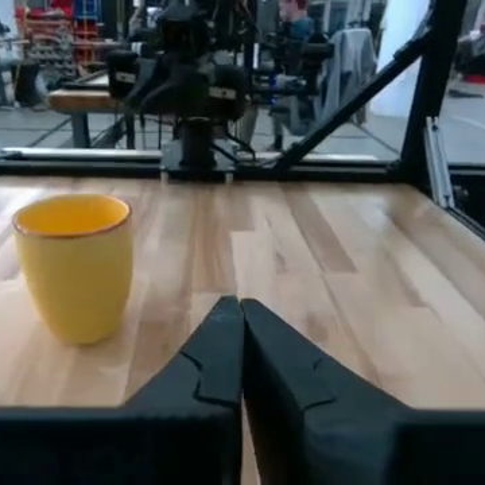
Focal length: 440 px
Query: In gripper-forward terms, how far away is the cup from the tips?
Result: around 7.2 inches
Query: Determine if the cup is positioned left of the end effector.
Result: yes
